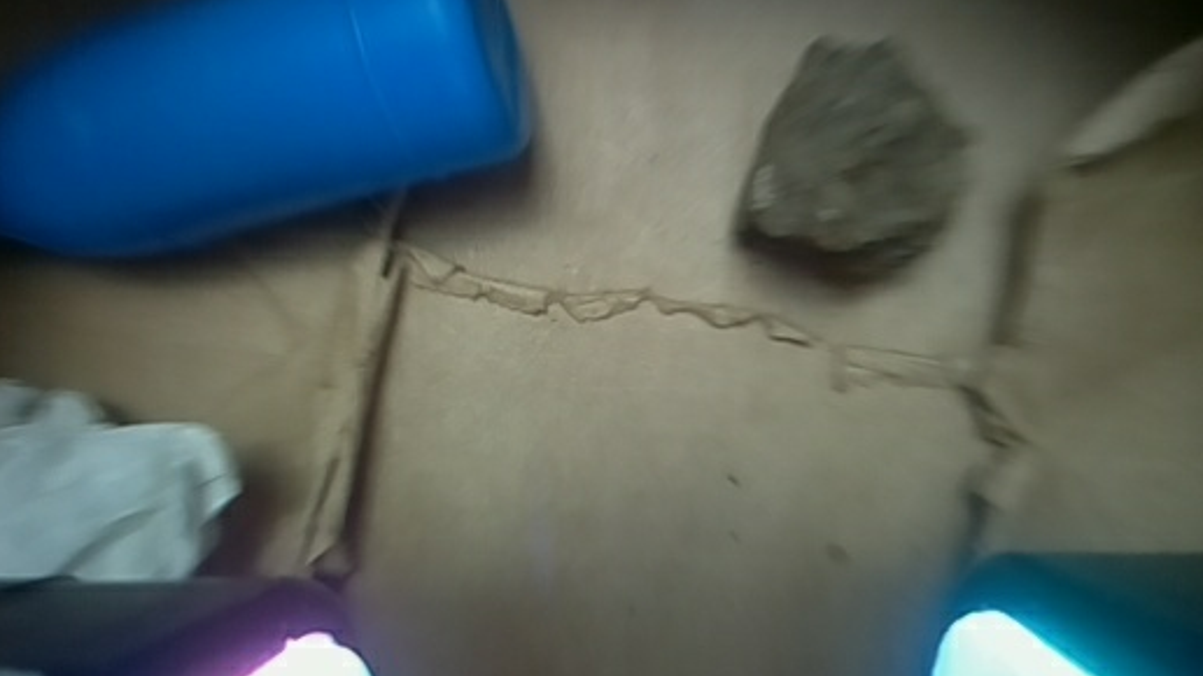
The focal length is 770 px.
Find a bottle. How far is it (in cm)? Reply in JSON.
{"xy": [357, 71], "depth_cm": 9.4}
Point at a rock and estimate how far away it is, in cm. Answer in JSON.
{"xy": [854, 185], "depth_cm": 11.2}
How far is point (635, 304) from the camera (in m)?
0.128
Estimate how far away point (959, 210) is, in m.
0.128
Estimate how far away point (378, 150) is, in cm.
10.0
